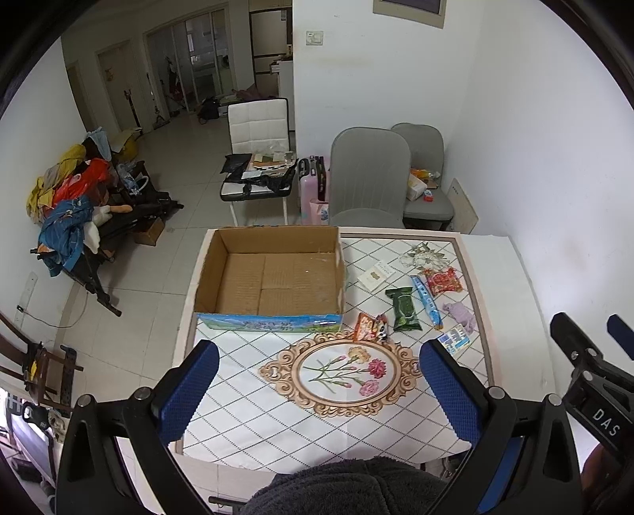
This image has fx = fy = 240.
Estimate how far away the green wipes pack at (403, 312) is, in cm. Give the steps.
Physical size ≈ 10.9 cm
Edge pixels: (398, 287), (408, 330)
Apparent size = √((408 − 398)² + (330 − 287)²) = 44 px
Distance from the camera = focal length × physical size / apparent size = 240 × 10.9 / 44 = 59.5 cm
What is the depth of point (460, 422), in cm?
6.9
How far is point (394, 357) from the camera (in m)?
0.534
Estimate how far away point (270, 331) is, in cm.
56.4
